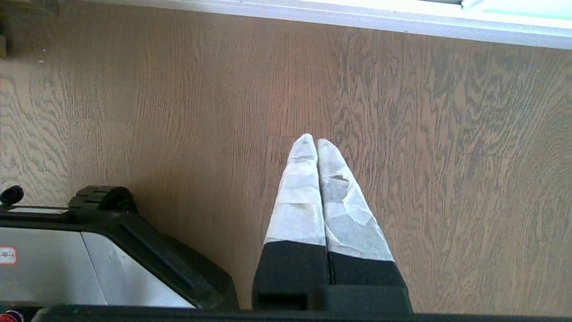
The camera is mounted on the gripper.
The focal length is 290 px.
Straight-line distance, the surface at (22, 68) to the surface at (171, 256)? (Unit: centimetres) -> It's about 49.3 cm.
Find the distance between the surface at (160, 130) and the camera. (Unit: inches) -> About 21.9 in from the camera.
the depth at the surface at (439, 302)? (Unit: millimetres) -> That's 597 mm.
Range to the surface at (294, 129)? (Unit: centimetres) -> It's roughly 55.3 cm from the lens.
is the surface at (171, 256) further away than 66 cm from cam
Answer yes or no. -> No.
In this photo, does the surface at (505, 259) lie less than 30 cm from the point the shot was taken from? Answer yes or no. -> No.
